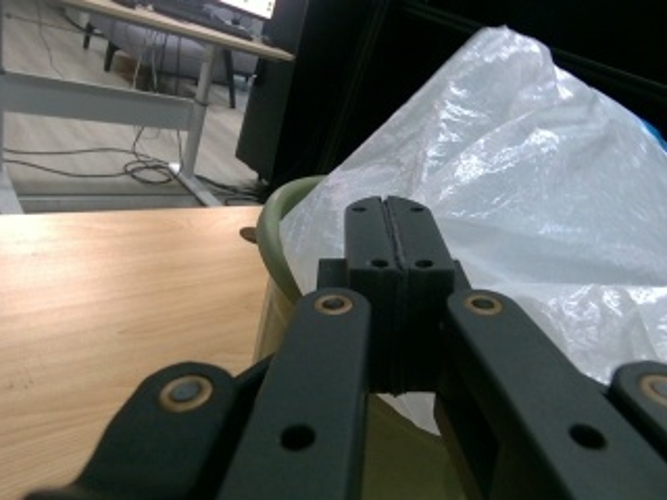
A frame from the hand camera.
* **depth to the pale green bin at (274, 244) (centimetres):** 19
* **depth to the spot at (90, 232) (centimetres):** 50
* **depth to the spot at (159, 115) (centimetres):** 197
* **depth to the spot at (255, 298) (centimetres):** 49
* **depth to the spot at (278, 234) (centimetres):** 19
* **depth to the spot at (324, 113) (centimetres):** 189
